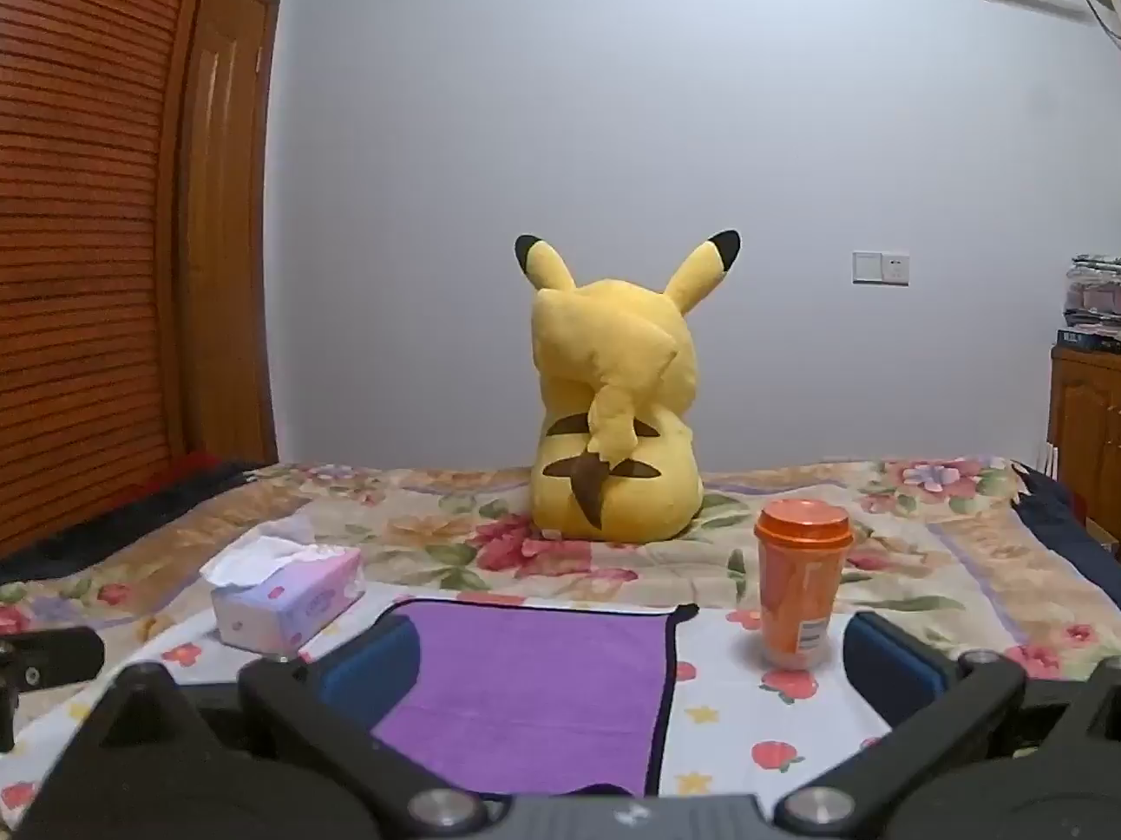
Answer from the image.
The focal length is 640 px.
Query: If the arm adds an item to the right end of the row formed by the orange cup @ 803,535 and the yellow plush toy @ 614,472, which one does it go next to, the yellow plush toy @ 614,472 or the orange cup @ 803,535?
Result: The orange cup.
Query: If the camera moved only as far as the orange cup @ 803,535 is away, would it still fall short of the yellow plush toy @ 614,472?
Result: Yes.
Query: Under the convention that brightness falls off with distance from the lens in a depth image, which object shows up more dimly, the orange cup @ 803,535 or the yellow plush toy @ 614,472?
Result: The yellow plush toy.
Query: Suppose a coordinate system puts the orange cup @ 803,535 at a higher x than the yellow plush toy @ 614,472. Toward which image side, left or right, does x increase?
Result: Right.
